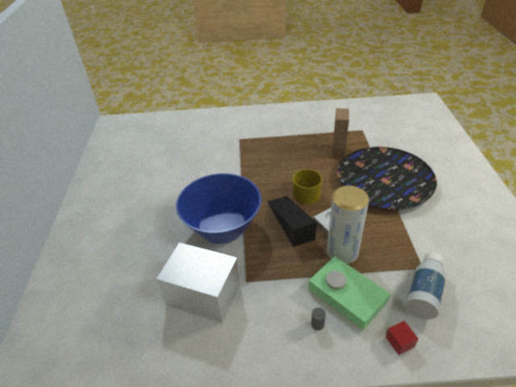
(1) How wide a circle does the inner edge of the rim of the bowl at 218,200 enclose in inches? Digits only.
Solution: 5.5
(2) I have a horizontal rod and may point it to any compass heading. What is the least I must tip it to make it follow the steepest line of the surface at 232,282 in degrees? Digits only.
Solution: 90
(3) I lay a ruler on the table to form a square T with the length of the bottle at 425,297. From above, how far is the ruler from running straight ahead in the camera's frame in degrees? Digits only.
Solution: 63
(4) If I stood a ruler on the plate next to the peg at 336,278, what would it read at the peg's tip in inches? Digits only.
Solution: 0.3
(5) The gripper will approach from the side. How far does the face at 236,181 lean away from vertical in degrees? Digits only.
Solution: 24
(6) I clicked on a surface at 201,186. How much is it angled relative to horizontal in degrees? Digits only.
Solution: 65
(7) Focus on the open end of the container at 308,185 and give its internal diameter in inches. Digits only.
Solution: 2.1
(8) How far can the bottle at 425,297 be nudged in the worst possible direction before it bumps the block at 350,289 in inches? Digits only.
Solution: 0.9
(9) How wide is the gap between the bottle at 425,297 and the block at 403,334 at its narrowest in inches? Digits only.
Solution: 1.1
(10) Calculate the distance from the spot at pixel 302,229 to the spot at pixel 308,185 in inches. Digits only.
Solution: 6.1
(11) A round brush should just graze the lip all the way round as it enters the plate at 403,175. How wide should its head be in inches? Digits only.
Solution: 7.4
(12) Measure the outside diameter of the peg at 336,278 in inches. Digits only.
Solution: 1.2
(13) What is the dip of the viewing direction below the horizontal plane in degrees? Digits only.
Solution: 43
